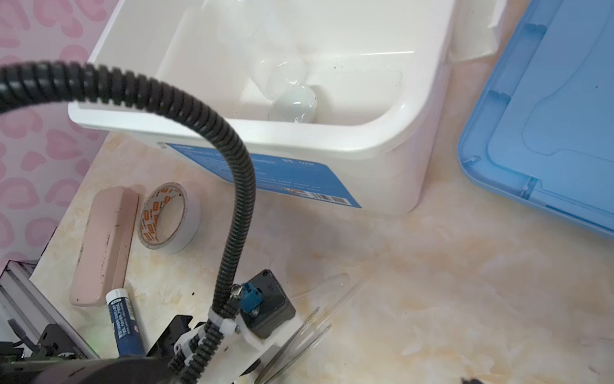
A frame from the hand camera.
Not the pixel distance, the real one: how far is the surface at 472,40 from the surface at 91,367 in centimeters? Tell me briefly. Answer: Roughly 22.4 centimeters in a straight line.
For the surface at 379,365 and the surface at 472,40, how much farther from the camera is the first in centimeters? Tell me briefly. Answer: Something like 9.3 centimeters.
Of the surface at 278,214 and the surface at 330,328, which lies nearer to the camera? Answer in a sentence. Answer: The surface at 330,328 sits closer.
For this photo, is the surface at 209,212 or the surface at 91,367 closer to the camera? Answer in a sentence. Answer: The surface at 91,367 is the nearer one.
Distance of the surface at 175,277 from the lens in centimeters? Tell me briefly. Answer: Looks like 39.8 centimeters.
distance the surface at 175,277 and the surface at 330,328
(in centimeters) Answer in a sentence. Answer: They're about 22.4 centimeters apart.
